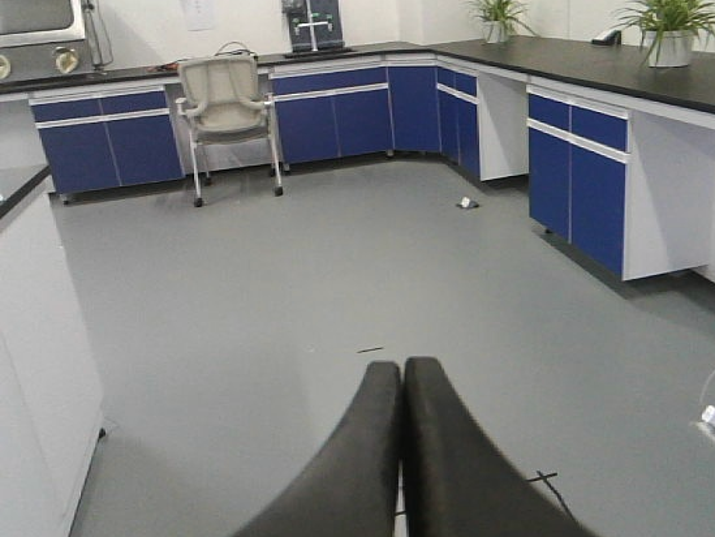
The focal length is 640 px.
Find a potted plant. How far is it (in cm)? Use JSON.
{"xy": [499, 9], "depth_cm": 376.2}
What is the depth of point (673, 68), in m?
2.083
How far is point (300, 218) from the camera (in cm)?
339.8
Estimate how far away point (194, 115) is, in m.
3.487
